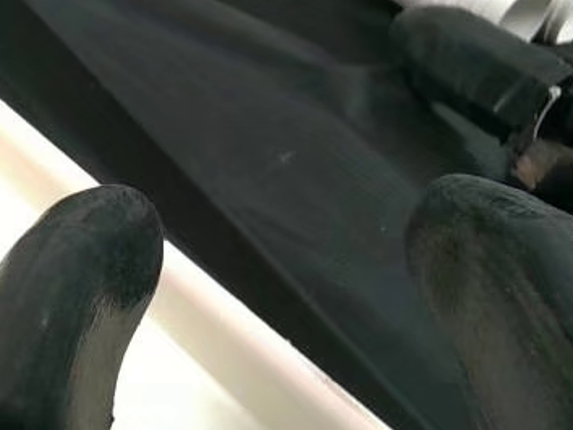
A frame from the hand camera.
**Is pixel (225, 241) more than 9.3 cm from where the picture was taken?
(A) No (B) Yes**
B

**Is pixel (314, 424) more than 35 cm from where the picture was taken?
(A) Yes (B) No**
B

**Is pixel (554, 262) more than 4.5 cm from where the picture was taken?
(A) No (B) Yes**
B

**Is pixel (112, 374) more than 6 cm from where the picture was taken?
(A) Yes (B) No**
A

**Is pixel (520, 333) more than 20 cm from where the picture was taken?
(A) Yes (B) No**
B

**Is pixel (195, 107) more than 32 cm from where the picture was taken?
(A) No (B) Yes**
A

